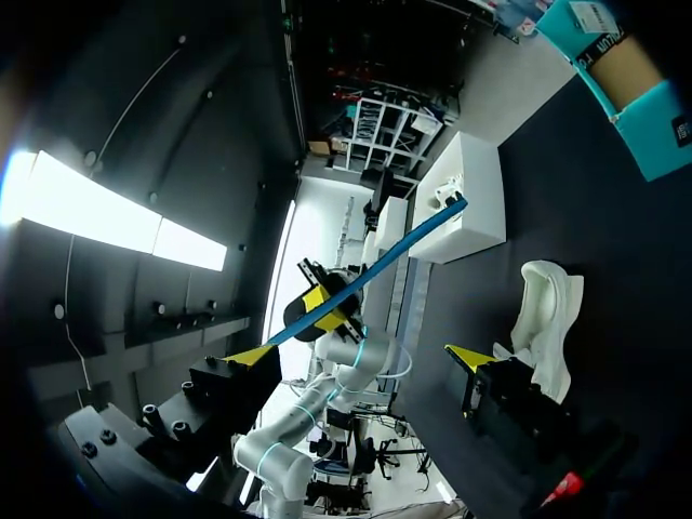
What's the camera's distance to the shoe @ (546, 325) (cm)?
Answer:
23 cm.
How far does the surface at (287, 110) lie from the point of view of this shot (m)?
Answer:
3.27 m.
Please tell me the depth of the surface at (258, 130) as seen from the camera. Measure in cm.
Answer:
350 cm.
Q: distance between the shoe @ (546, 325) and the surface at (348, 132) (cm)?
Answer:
409 cm.
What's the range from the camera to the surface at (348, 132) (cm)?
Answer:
348 cm.
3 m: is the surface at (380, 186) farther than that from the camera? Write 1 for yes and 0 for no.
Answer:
1
